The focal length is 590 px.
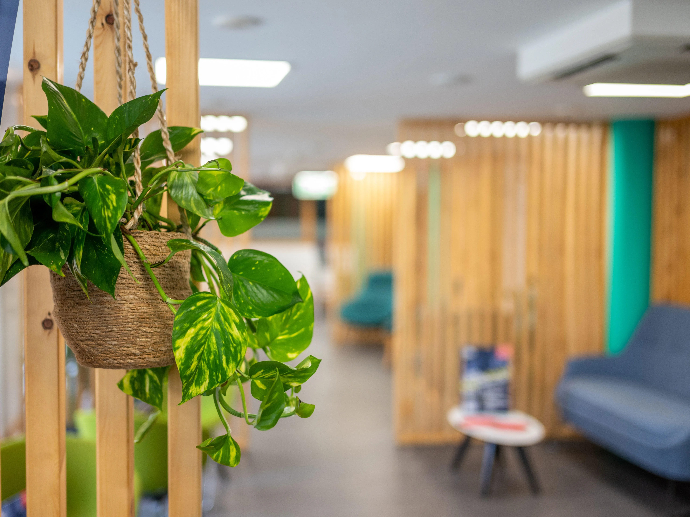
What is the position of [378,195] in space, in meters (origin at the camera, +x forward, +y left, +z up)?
(9.10, -0.52, 0.97)

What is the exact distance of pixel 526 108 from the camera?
4.62 meters

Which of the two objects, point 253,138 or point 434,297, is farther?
point 253,138

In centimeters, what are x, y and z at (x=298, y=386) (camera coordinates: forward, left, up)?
(112, 9, -24)

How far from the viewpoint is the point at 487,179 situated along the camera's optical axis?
196 inches

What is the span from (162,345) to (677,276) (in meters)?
5.00

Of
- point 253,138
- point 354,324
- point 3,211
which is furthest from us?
point 354,324

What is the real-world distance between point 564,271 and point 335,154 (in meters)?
3.92

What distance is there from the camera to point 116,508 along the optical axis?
4.16 feet

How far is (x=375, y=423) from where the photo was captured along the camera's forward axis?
550 cm

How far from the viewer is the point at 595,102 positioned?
4275 mm

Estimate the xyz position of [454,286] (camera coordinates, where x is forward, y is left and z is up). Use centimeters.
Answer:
(500, -92, -24)

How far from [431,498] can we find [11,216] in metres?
3.62

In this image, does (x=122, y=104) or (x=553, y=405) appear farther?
(x=553, y=405)

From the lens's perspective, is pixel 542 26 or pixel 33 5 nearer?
pixel 33 5

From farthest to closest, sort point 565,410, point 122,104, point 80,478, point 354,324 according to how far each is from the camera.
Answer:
point 354,324
point 565,410
point 80,478
point 122,104

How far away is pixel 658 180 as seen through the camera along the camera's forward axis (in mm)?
5025

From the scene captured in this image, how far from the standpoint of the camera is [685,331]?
14.7ft

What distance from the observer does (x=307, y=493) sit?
155 inches

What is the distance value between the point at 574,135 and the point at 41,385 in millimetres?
4804

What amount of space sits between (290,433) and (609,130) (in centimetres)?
376

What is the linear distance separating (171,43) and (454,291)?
4.04m

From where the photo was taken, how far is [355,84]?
12.5 ft
